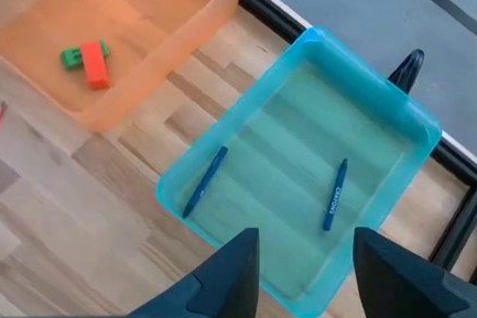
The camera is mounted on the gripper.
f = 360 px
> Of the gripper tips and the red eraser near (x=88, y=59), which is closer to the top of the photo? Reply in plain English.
The red eraser near (x=88, y=59) is closer to the top edge than the gripper tips.
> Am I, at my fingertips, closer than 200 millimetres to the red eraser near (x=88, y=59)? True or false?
false
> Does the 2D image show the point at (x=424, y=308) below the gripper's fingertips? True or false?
True.
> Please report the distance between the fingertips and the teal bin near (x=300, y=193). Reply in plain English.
Looks like 299 millimetres.
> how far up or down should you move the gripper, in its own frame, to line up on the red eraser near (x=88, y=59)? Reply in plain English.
It's 44 millimetres up in the gripper's frame.
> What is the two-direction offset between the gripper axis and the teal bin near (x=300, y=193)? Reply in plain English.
It's 14 millimetres right and 101 millimetres down.
